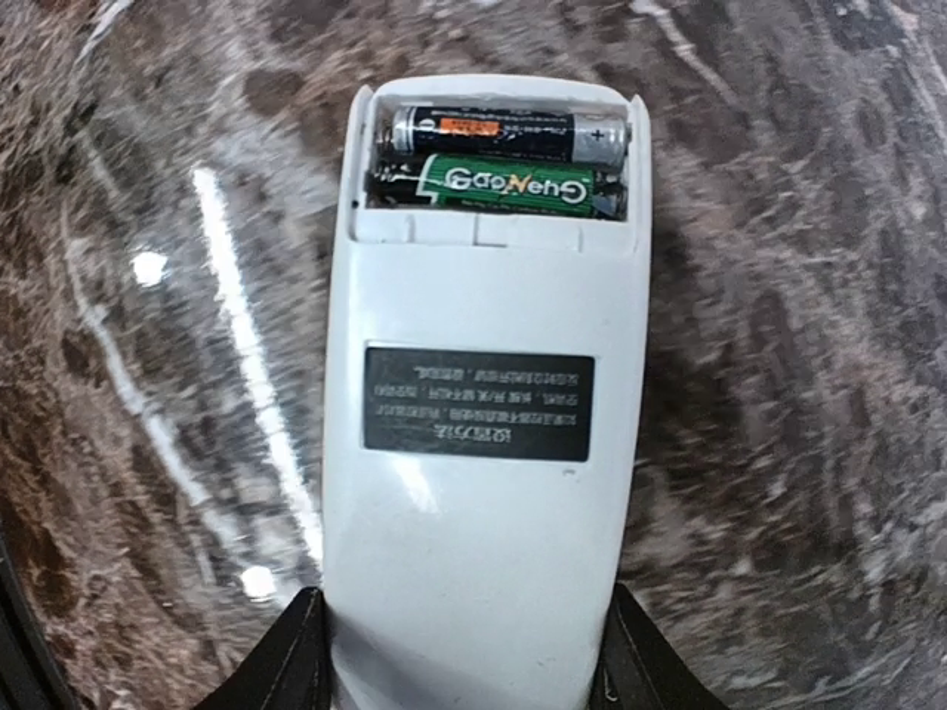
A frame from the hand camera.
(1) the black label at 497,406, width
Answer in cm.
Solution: 1.7 cm
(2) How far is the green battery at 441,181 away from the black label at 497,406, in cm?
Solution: 3.9 cm
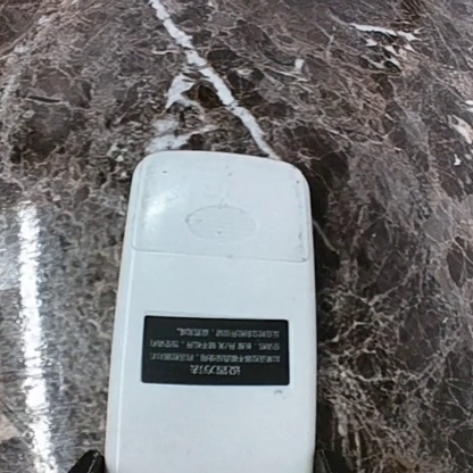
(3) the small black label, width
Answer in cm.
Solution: 1.6 cm
